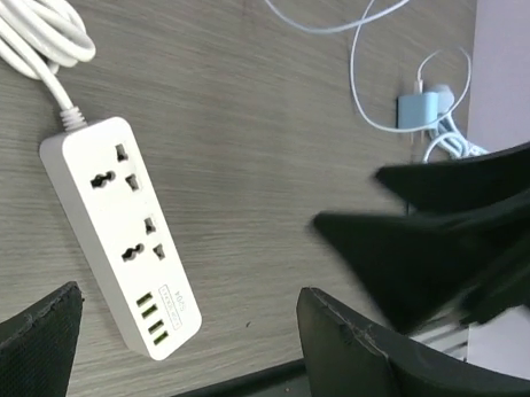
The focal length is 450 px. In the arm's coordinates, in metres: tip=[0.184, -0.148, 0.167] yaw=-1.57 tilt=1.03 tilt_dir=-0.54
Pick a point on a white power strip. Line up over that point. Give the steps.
White power strip: pixel (95, 169)
Spot straight below the gripper: (22, 261)
Offset right in the image ≈ 0.032 m
Offset up in the image ≈ 0.055 m
Image right, in the arm's axes = (cos(yaw), sin(yaw)) = (cos(-1.57), sin(-1.57)) = (0.001, -1.000)
Image up, in the arm's axes = (-sin(yaw), cos(yaw)) = (1.000, 0.001)
Move = offset right × image right + offset up × image up = 0.032 × (0.001, -1.000) + 0.055 × (1.000, 0.001) = (0.055, -0.032) m
Target = tip + move = (0.184, -0.148) + (0.055, -0.032) = (0.239, -0.180) m
Distance to move = √(0.055² + (-0.032)²) = 0.064 m
Already lined up (within 0.02 m)? 0.064 ≥ 0.02, so no
